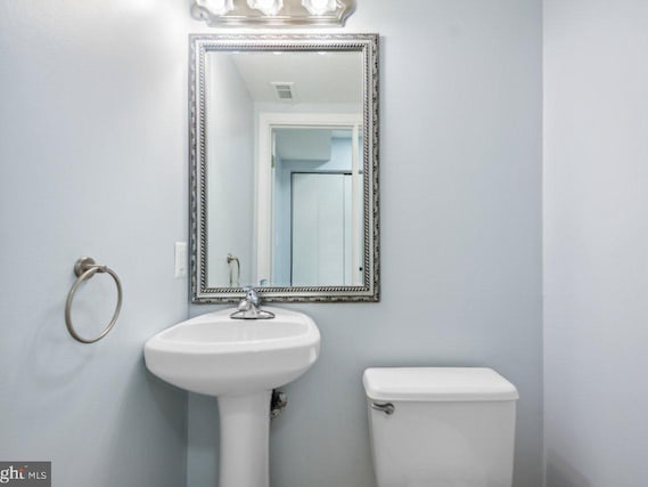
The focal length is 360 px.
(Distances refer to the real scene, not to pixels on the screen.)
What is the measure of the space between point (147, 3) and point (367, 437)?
160 centimetres

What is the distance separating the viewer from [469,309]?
132 cm

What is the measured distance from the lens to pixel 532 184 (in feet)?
4.36

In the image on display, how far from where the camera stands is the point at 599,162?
105cm

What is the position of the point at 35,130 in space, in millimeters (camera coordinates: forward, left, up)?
(677, 525, 206)

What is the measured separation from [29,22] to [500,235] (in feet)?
4.62

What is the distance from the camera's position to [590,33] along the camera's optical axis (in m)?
1.10

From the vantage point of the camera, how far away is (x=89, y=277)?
781mm

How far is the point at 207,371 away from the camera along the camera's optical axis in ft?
2.93

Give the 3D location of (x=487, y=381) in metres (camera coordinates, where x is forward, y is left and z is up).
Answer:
(1.12, -0.52, -0.44)

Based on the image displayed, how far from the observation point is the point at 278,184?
1.37 metres

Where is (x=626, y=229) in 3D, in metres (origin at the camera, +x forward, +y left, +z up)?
(0.95, -0.82, 0.04)

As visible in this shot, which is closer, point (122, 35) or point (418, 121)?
point (122, 35)

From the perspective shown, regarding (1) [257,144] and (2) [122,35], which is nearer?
(2) [122,35]

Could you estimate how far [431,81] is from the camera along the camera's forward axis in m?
1.34

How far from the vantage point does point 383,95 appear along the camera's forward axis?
1.35 m

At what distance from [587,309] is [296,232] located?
997 mm

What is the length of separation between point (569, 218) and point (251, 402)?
3.92 feet

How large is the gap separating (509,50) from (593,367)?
3.77ft

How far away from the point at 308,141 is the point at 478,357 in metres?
1.03
